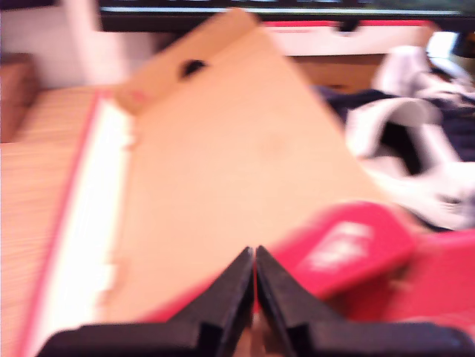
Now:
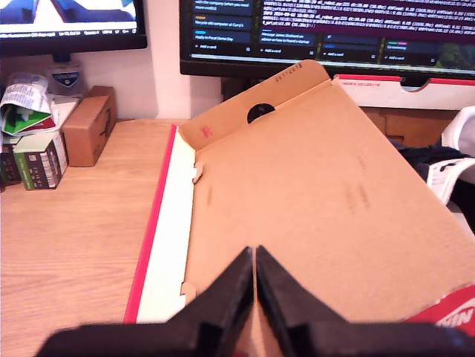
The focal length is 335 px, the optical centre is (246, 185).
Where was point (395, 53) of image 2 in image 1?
out of view
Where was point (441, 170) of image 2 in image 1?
[364, 112]
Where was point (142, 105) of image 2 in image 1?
[66, 71]
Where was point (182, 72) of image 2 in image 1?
[99, 29]
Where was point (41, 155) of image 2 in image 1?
out of view
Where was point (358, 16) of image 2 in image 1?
out of view
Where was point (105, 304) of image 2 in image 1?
[27, 282]
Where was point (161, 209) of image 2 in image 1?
[82, 178]
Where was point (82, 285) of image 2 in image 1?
[2, 265]
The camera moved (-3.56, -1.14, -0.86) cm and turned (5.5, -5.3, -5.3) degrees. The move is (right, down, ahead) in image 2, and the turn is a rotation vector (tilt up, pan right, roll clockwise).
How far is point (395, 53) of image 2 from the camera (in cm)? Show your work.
Same point in image 1: out of view, so can't triangulate
Depth ≈ 42.5 cm
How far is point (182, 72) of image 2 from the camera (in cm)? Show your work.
Same point in image 1: (99, 29)
Lens distortion: small
Corrected for the turn = (99, 29) rotated by (-5.5, 5.3, 5.3) degrees = (152, 60)
Shift in x = 152 − 182 = -30 px
Pixels from centre = 152 − 246 = -94 px
Depth = (focal length × move right − pixels from centre × move ahead) ÷ shift = (335 × (-3.56) − (-94) × (-0.86)) ÷ (-30) = (-1192.6 − 80.84) ÷ (-30) = -1273.44 ÷ (-30) = 42.4 cm
